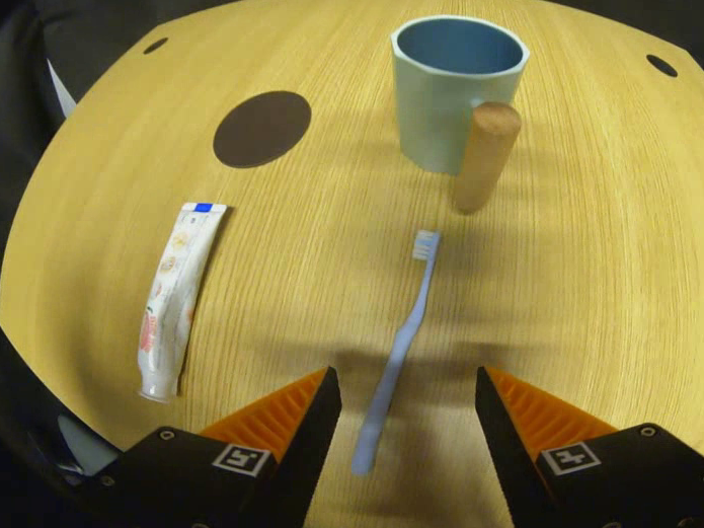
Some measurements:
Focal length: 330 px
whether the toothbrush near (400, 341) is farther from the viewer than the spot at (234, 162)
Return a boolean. false
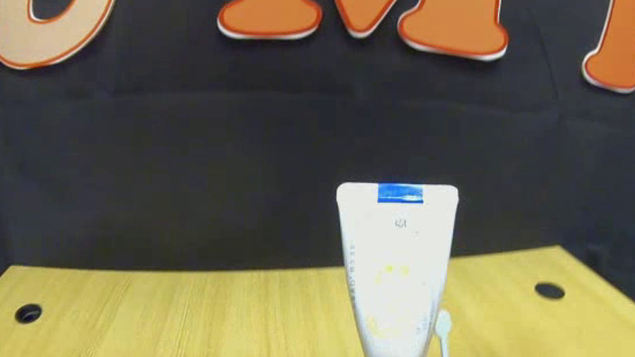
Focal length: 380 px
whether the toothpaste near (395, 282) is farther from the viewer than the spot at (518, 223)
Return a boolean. false
